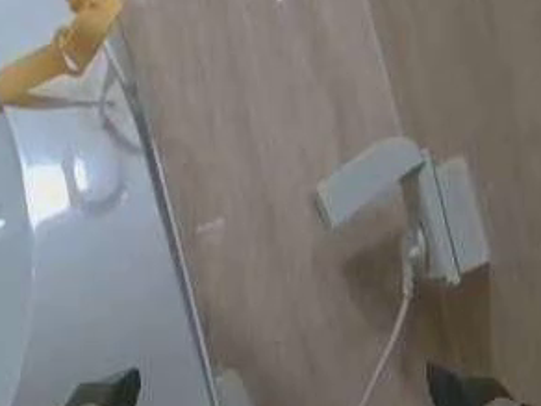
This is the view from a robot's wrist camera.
The depth of the yellow strap at column 54, row 54 is 390 millimeters.
Along the camera's viewing axis, the point at column 434, row 353 is 710 millimeters out.
The camera is separated from the wall socket at column 440, row 234 by 616 millimeters.
From the lens, the point at column 165, row 377 is about 343 millimeters away.
The range from the camera to the point at column 491, row 119 is 538 millimeters.
The vector from the wall socket at column 440, row 234 to the yellow strap at column 54, row 54 has a length of 397 millimeters.
